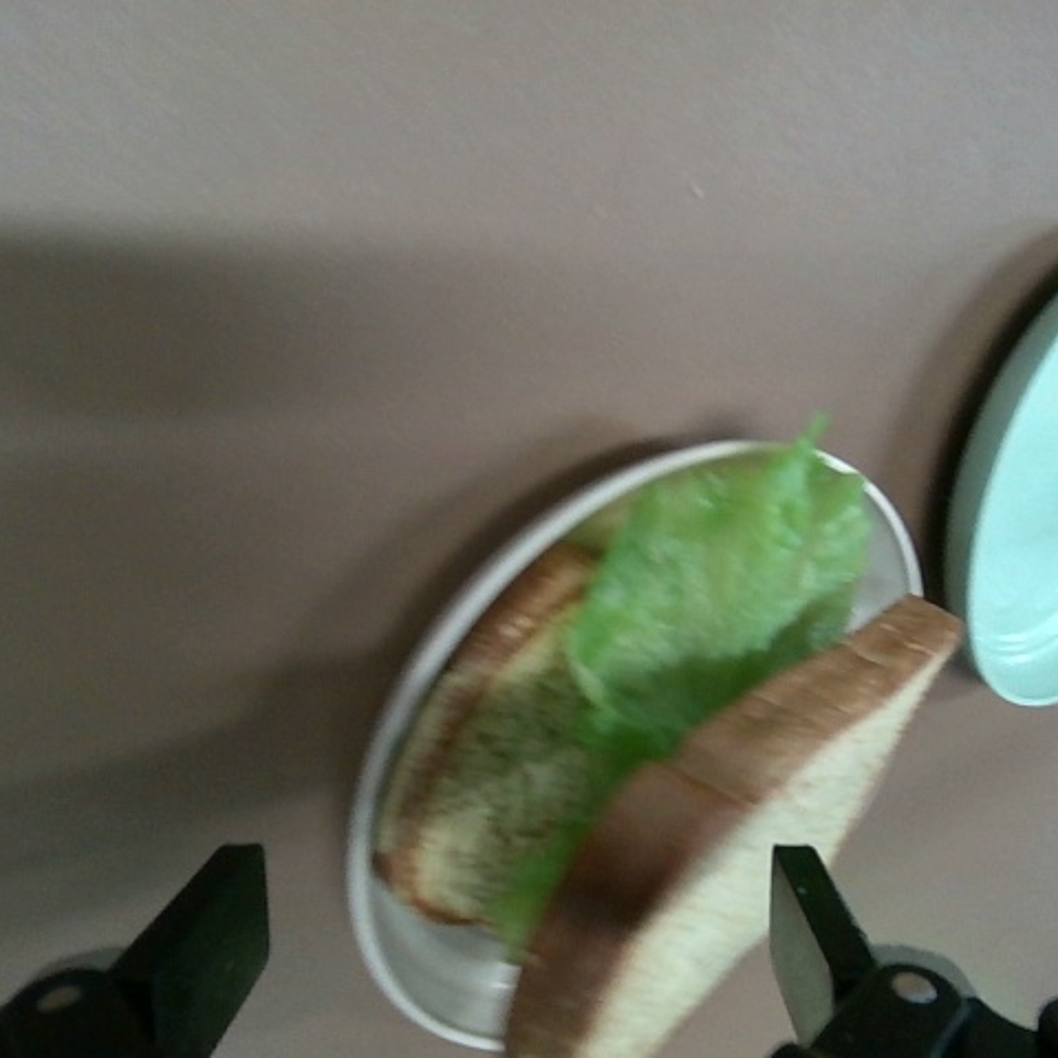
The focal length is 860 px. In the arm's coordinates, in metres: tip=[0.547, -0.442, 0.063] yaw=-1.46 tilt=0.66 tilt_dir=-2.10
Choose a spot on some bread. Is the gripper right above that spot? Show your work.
Bread: pixel (660, 909)
Spot straight below the gripper: (434, 742)
Offset right in the image ≈ 0.019 m
Offset up in the image ≈ -0.004 m
Image right, in the arm's axes = (cos(yaw), sin(yaw)) = (cos(-1.46), sin(-1.46)) = (0.111, -0.994)
Image up, in the arm's axes = (-sin(yaw), cos(yaw)) = (0.994, 0.111)
Move = offset right * image right + offset up * image up = 0.019 * (0.111, -0.994) + (-0.004) * (0.994, 0.111) = (-0.002, -0.019) m
New position = tip + move = (0.547, -0.442) + (-0.002, -0.019) = (0.545, -0.461) m
Distance to move = sqrt((-0.002)^2 + (-0.019)^2) = 0.019 m
Lined up (within 0.02 m)? 0.019 < 0.02, so yes
